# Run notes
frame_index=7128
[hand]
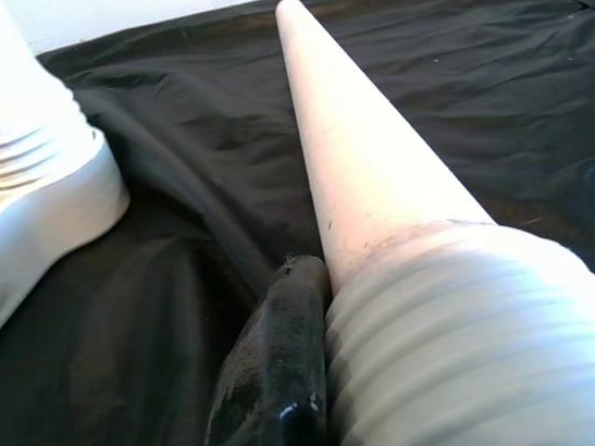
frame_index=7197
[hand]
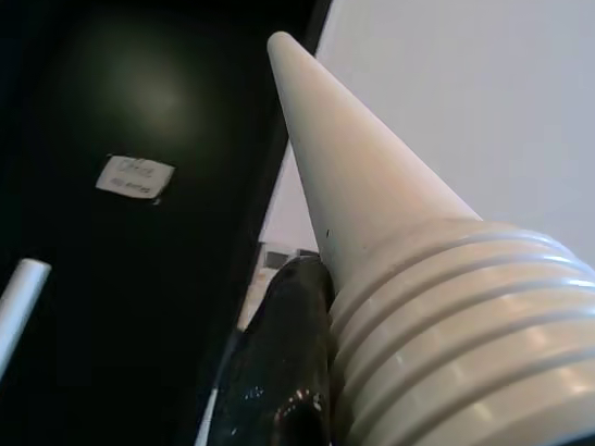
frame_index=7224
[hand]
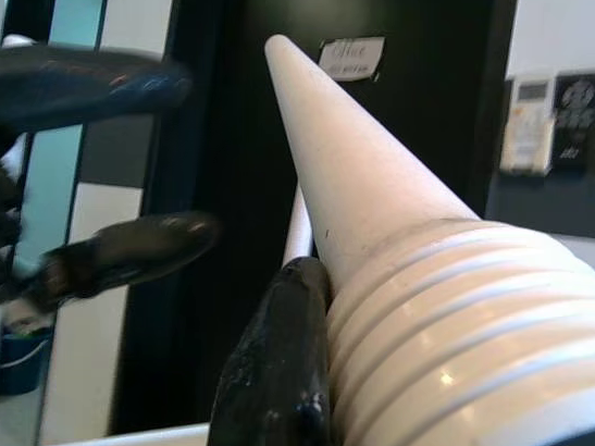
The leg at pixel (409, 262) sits 6.7 centimeters from the camera.
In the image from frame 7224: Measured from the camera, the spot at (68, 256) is 15.7 centimeters away.
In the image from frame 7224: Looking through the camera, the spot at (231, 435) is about 6.2 centimeters away.
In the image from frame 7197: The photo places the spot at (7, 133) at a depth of 93.6 centimeters.
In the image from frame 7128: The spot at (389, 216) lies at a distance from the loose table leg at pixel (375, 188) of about 1.2 centimeters.
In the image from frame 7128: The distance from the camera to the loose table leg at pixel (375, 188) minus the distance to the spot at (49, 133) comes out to -7.7 centimeters.
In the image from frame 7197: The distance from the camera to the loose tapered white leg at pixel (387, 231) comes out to 7.7 centimeters.
